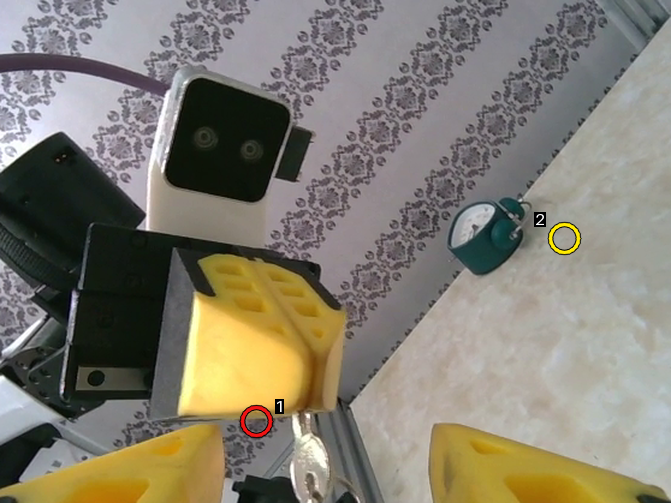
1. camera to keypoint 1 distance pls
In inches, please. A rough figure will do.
30in
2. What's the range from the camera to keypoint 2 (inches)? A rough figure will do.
21in
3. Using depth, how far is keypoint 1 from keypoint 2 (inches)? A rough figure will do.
21in
